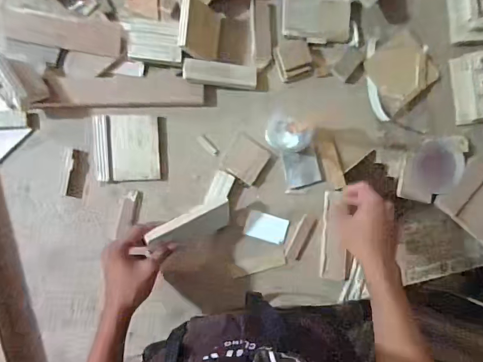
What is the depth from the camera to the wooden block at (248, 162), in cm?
62.2
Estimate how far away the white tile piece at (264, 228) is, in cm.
64.3
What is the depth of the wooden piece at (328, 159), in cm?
64.0
